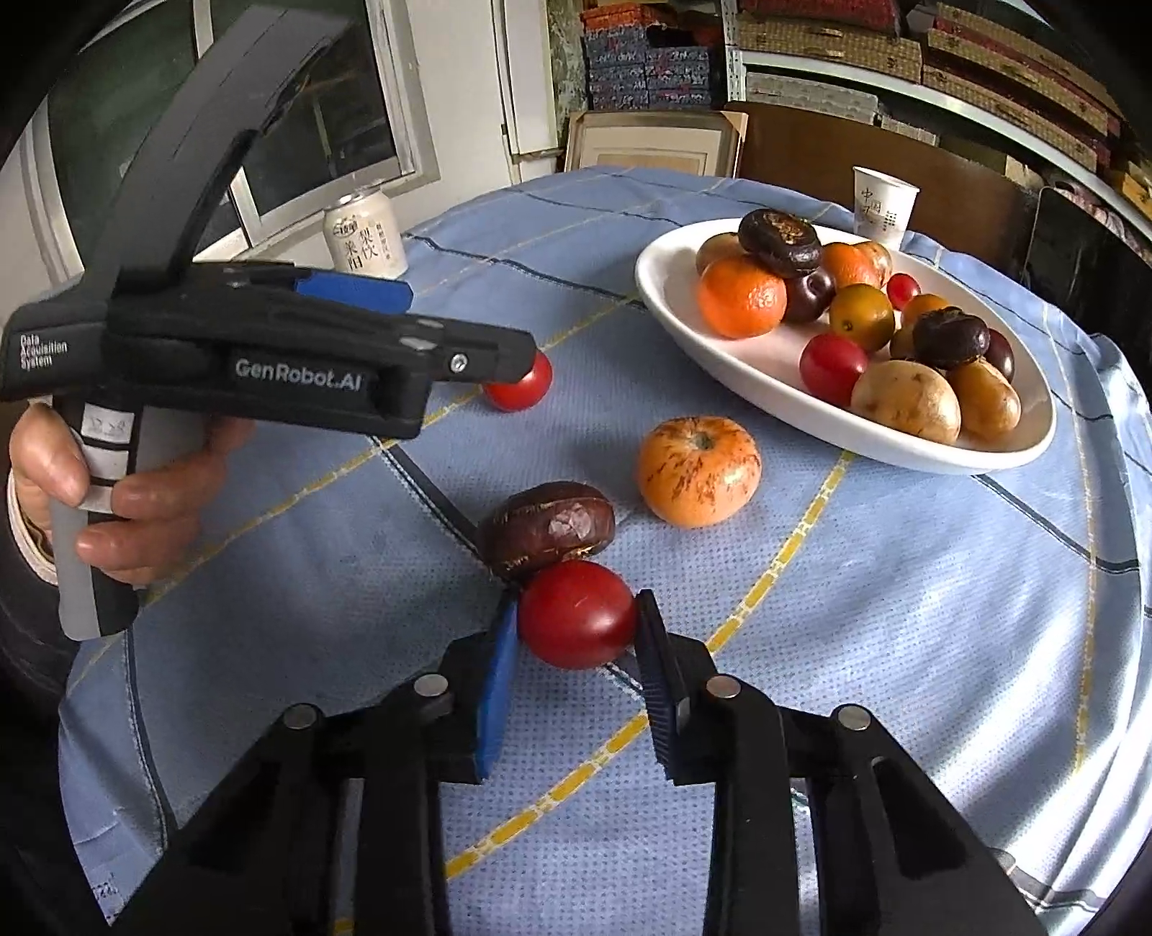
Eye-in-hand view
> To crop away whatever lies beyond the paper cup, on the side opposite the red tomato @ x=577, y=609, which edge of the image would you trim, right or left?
Right.
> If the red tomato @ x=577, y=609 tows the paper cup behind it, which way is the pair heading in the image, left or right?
Left.
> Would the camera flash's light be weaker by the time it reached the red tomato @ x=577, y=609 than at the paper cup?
No.
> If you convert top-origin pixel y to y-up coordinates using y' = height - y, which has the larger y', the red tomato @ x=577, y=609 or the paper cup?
The paper cup.
